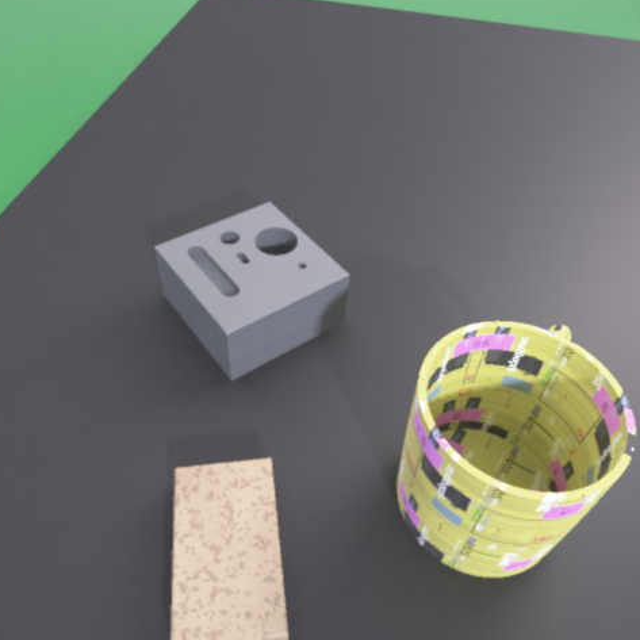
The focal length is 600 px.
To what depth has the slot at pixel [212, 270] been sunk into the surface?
about 0.005 m

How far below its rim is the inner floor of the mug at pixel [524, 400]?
about 0.076 m

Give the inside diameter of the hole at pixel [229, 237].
about 0.012 m

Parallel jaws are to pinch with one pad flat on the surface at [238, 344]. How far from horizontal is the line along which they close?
about 0°

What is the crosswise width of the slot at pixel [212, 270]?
about 0.010 m

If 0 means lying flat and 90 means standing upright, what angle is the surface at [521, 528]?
about 88°

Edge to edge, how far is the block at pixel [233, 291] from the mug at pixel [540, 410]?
about 0.084 m

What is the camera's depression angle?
about 47°

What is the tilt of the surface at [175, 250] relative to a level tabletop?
about 0°

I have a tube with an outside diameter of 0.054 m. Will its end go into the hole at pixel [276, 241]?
no

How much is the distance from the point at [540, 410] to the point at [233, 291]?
about 0.166 m

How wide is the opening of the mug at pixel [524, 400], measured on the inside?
about 0.076 m

